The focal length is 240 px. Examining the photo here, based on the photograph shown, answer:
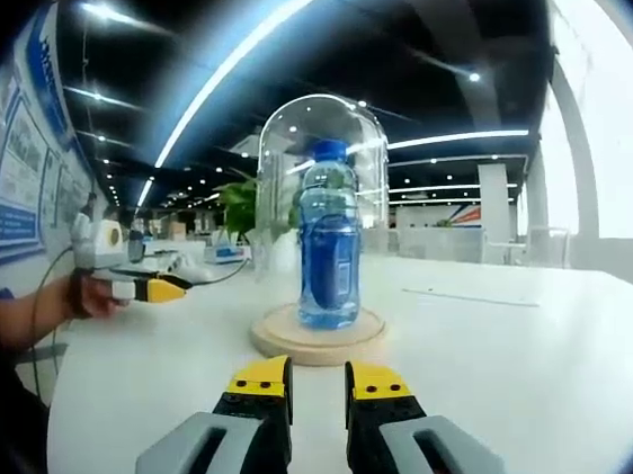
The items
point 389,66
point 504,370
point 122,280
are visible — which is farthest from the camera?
point 389,66

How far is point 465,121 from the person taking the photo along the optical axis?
300.5 cm

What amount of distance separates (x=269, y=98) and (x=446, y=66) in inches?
95.47

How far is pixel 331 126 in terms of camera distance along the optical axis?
233mm

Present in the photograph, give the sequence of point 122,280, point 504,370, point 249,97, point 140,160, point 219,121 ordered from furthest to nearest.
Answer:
point 140,160 > point 219,121 > point 249,97 > point 122,280 > point 504,370

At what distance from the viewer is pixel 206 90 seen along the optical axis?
92.52 inches

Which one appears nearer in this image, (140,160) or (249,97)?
(249,97)

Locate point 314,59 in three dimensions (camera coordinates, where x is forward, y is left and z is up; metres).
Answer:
(2.228, 0.033, 2.097)

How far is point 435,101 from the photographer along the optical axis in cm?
274.2

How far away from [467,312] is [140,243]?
1.076 m

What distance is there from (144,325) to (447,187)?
17.759ft

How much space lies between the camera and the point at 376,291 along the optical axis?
1.595 ft

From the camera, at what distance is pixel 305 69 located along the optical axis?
7.886 feet

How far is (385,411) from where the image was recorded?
0.195 feet

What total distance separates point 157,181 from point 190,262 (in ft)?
17.665

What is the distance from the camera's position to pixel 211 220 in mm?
4709

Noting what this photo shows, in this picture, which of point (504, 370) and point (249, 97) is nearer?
point (504, 370)

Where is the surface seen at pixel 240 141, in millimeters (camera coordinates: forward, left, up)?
(3924, 1381, 1743)

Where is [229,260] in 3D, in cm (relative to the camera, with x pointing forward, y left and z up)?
(85.8, 33.1, -8.8)

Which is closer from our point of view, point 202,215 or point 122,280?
point 122,280

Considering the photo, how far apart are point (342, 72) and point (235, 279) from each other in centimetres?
291.3

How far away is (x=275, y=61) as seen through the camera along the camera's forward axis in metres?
2.237

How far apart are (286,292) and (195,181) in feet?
17.041
